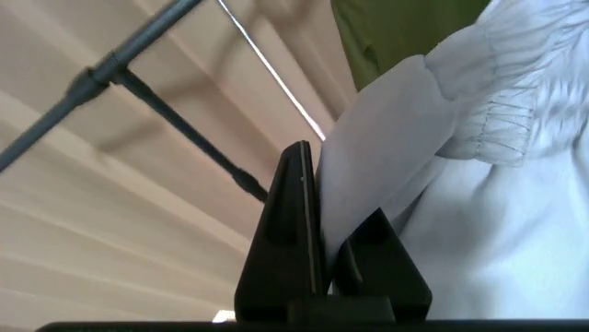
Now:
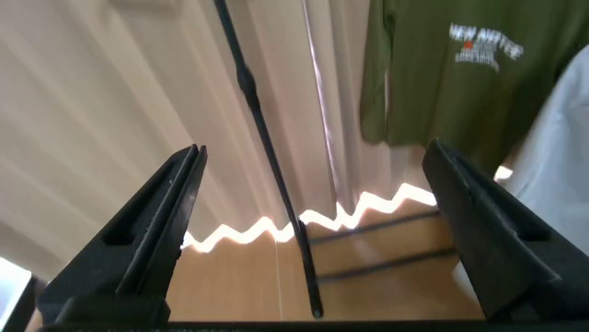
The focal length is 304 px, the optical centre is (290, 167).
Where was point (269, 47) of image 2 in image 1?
[258, 120]
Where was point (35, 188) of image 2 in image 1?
[104, 305]
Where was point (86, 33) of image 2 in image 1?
[91, 176]
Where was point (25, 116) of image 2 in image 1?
[71, 257]
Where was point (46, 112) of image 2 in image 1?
[87, 248]
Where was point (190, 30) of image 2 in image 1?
[180, 136]
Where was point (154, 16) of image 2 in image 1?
[142, 141]
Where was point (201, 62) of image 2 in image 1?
[201, 157]
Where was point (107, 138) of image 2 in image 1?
[146, 248]
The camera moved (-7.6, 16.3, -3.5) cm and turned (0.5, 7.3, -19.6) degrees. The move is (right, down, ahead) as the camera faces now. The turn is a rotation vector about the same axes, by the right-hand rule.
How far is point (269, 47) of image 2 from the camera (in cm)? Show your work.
Match in image 1: (258, 120)
Lens distortion: small
Corrected for the turn = (258, 120) rotated by (-0.5, -7.3, 19.6) degrees = (237, 107)
Parallax in y = 107 - 47 = 60 px
Pixels from centre = 107 - 167 = -60 px
Depth = (focal length * move down - pixels from centre * move ahead) / parallax = (304 * 16.3 - (-60) * (-3.5)) / 60 = (4955.2 - 210) / 60 = 4745.2 / 60 = 79.1 cm
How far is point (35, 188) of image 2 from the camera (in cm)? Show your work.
Match in image 1: (104, 305)
Lens distortion: small
Corrected for the turn = (104, 305) rotated by (-0.5, -7.3, 19.6) degrees = (4, 238)
Parallax in y = 238 - 188 = 50 px
Pixels from centre = 238 - 167 = 71 px
Depth = (focal length * move down - pixels from centre * move ahead) / parallax = (304 * 16.3 - 71 * (-3.5)) / 50 = (4955.2 - (-248.5)) / 50 = 5203.7 / 50 = 104.1 cm
